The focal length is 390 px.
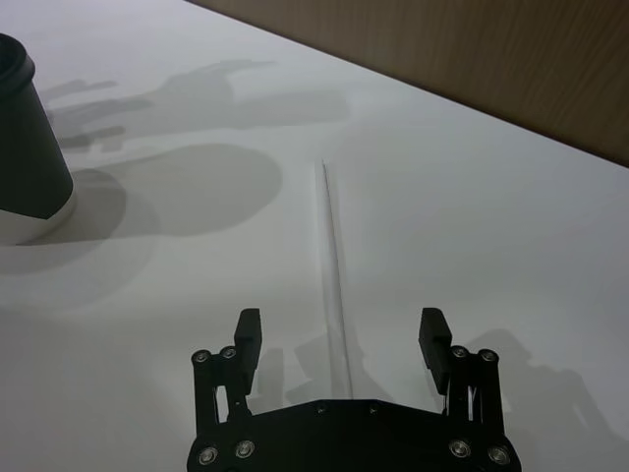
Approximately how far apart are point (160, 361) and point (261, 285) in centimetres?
6.5

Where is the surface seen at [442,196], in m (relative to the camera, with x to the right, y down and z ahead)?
(0.090, -0.028, 0.275)

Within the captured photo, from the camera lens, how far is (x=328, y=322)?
0.684 ft

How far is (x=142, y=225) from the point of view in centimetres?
24.8

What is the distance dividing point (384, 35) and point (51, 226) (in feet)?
1.055

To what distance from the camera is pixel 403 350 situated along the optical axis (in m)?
0.200

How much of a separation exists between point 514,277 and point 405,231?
0.071 m

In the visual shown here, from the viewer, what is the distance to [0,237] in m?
0.224

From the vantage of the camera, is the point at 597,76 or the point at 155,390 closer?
the point at 155,390

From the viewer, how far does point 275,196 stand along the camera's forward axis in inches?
10.58

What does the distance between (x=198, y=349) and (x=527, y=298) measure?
0.610ft

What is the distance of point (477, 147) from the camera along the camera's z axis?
1.020 feet

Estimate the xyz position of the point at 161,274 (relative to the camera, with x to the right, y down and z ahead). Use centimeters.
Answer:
(-9.0, 2.3, 22.4)

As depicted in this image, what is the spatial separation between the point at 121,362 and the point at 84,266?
0.229 feet

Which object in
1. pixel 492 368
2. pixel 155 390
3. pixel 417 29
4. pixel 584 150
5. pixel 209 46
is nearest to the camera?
pixel 492 368

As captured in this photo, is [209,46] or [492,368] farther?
[209,46]

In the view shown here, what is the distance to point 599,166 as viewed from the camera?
0.298 metres

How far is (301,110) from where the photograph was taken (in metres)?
0.340

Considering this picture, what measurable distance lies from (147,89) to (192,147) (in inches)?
4.14

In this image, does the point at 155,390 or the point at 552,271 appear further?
the point at 552,271

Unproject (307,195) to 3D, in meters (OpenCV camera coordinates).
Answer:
(-0.006, -0.029, 0.271)

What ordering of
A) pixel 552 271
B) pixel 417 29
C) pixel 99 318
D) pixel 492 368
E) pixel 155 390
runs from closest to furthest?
pixel 492 368 < pixel 155 390 < pixel 99 318 < pixel 552 271 < pixel 417 29

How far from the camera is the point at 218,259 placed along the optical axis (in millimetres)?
233
